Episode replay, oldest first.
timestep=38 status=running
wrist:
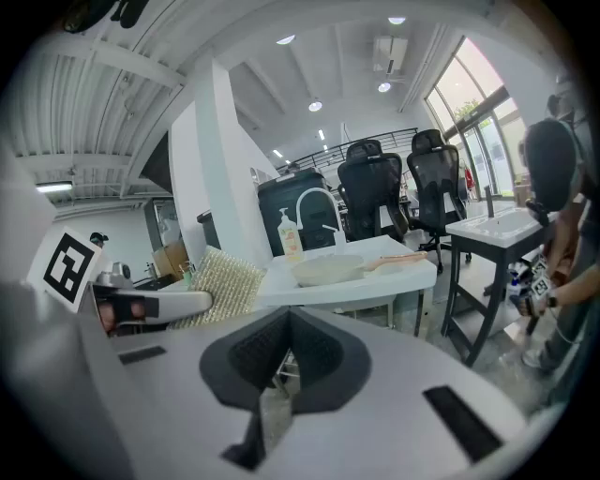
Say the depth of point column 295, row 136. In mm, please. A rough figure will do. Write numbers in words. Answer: five thousand one millimetres
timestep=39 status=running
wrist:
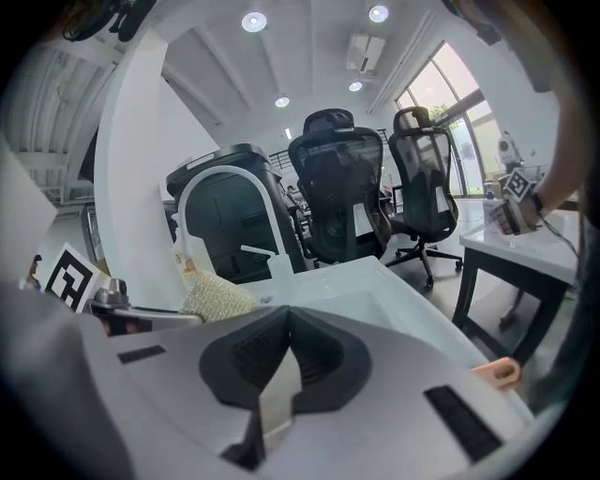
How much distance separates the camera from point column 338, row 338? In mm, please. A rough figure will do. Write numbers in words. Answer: sixty-one millimetres
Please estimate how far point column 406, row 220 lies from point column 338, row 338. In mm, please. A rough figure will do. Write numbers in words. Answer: one thousand fourteen millimetres
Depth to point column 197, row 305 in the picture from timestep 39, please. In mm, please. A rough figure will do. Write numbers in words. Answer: one hundred forty-nine millimetres
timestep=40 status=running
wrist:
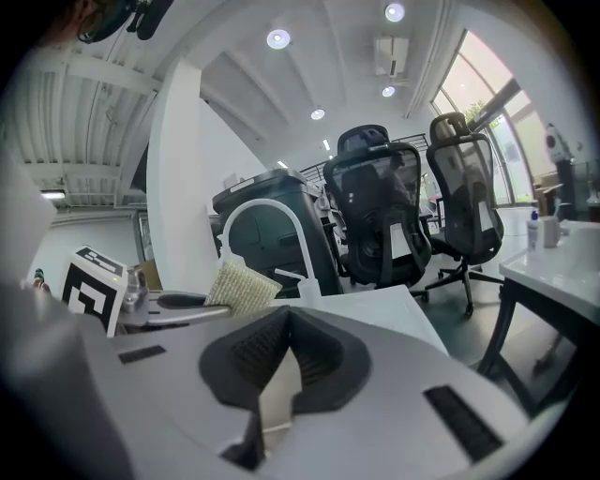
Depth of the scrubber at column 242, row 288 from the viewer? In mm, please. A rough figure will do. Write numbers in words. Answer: one hundred eighty-two millimetres
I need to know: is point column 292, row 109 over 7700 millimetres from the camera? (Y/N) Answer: N
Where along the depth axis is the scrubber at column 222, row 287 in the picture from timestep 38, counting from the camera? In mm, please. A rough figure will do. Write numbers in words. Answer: one hundred sixty-two millimetres
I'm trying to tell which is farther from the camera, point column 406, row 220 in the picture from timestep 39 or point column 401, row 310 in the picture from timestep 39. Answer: point column 406, row 220 in the picture from timestep 39
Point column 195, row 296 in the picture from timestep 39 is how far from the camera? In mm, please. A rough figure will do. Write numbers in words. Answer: one hundred fifty-three millimetres
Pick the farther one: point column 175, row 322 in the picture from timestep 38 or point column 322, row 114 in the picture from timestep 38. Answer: point column 322, row 114 in the picture from timestep 38
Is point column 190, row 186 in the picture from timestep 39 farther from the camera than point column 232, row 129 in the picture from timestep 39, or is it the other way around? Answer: point column 232, row 129 in the picture from timestep 39
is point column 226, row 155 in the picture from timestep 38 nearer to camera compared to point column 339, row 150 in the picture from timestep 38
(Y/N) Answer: Y
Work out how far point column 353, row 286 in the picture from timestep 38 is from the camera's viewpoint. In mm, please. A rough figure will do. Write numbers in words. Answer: three hundred forty-five millimetres
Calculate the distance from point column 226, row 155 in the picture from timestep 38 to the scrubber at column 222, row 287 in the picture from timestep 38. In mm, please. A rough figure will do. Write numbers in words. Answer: eight hundred thirty-three millimetres
